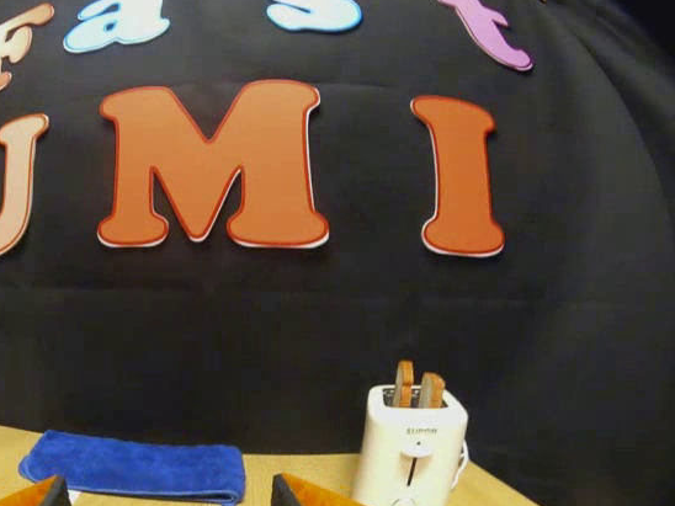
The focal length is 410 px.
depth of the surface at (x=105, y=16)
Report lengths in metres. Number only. 0.634
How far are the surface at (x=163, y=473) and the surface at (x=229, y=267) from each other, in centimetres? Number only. 37.3
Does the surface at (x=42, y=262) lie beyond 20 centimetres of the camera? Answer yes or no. Yes.
